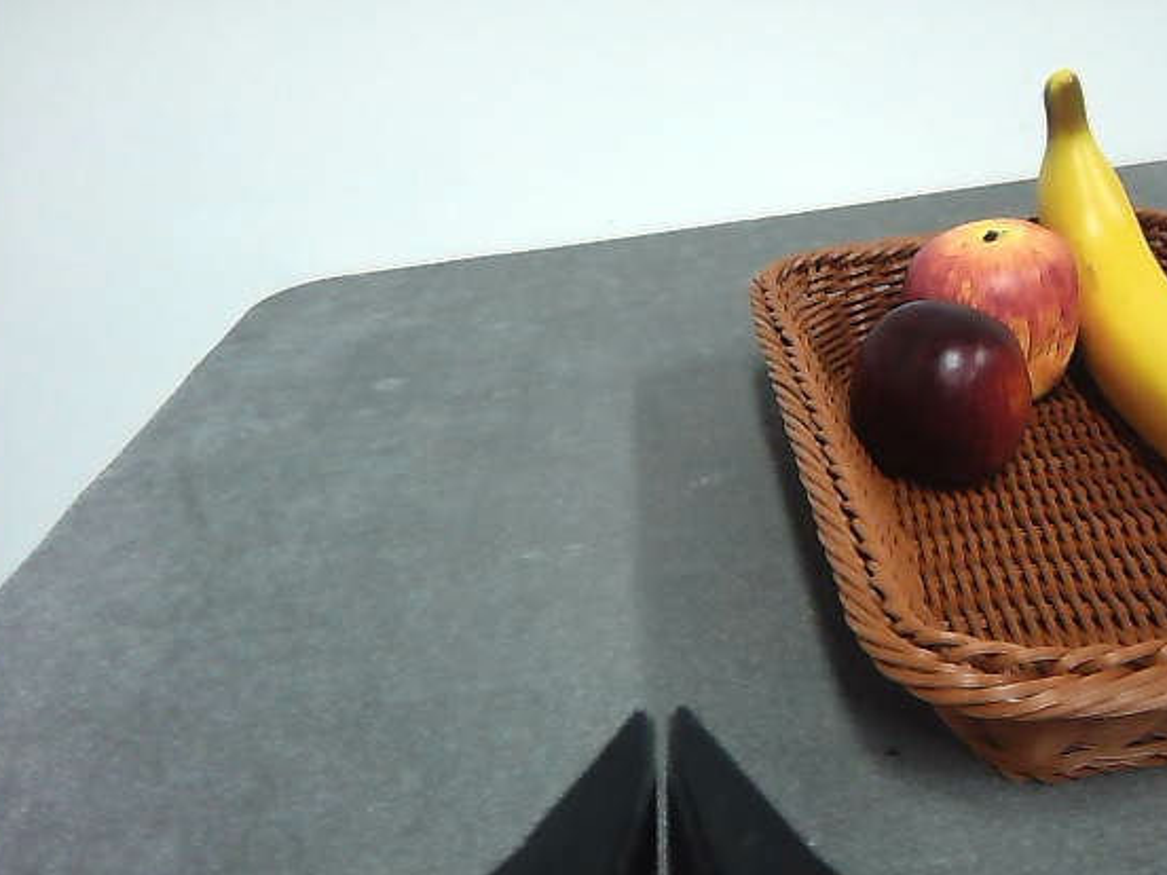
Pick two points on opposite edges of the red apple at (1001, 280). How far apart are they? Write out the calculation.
Physical size ≈ 6.7 cm
Opposite edges: (943, 233), (1075, 339)
Apparent size = √((1075 − 943)² + (339 − 233)²) = 169 px
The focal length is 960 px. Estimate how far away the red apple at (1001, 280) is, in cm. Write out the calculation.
Distance from the camera = focal length × physical size / apparent size = 960 × 6.7 / 169 = 38.1 cm
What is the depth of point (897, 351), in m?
0.339
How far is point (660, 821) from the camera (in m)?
0.261
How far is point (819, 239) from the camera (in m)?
0.659
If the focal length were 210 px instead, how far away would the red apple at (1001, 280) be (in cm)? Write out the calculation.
Distance from the camera = focal length × physical size / apparent size = 210 × 6.7 / 169 = 8.3 cm
